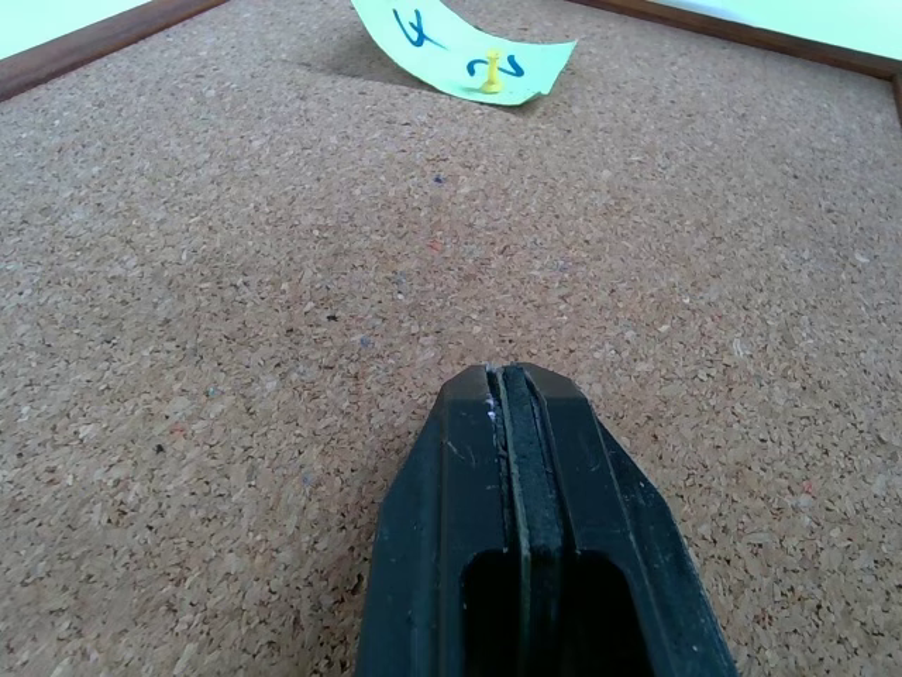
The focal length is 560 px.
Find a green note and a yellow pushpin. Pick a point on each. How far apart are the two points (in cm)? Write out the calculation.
Green note: at (420, 34), depth ~ 20.0 cm
Yellow pushpin: at (493, 85), depth ~ 19.2 cm
Gap across the image ~ 3.5 cm
Depth gap = 20.0 - 19.2 = 0.8 cm
Distance = sqrt(gap across the image**2 + depth gap**2) = sqrt(3.5**2 + 0.8**2) = 3.6 cm
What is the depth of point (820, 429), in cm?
11.0
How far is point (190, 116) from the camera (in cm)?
16.5
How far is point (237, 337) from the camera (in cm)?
11.3
